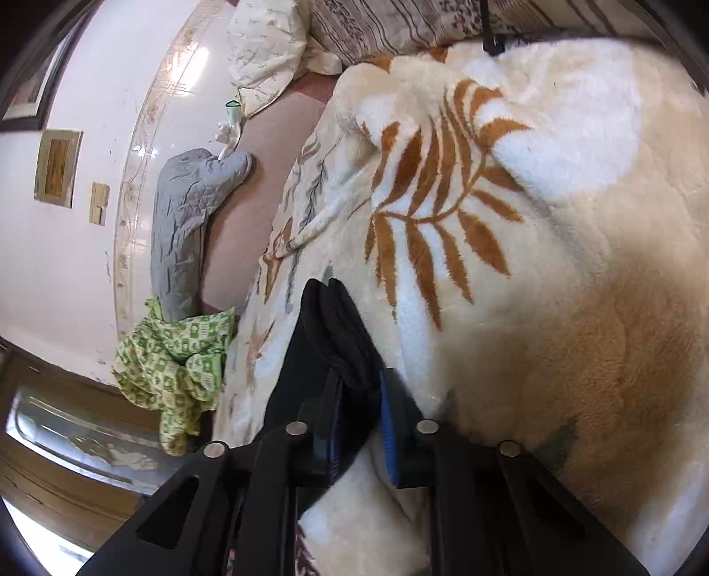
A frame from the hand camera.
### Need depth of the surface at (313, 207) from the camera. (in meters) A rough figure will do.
About 0.32 m.

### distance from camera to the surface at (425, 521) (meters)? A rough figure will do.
About 0.08 m.

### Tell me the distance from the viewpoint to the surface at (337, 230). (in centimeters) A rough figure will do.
About 23 cm.

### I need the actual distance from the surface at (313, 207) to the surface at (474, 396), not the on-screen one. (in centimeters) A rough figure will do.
About 29 cm.

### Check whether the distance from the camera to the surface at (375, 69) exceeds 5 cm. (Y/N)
Y.

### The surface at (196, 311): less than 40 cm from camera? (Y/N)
N.

